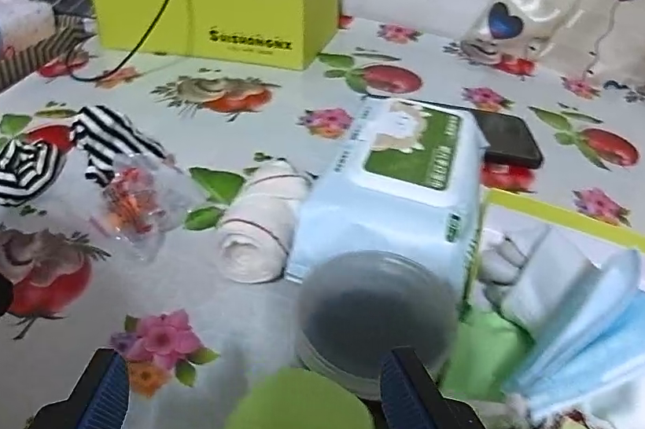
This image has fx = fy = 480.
Query: Planning a pinch grasp: is the white cloth at x=259, y=226 narrower than the 2cm finger gap?
Result: No
Query: Depth estimate for the phone at x=512, y=145, please. Give it in cm.
Result: 36.4cm
Query: How big is the white cloth at x=259, y=226 along its longest side? Give it in cm.
Result: 7.5cm
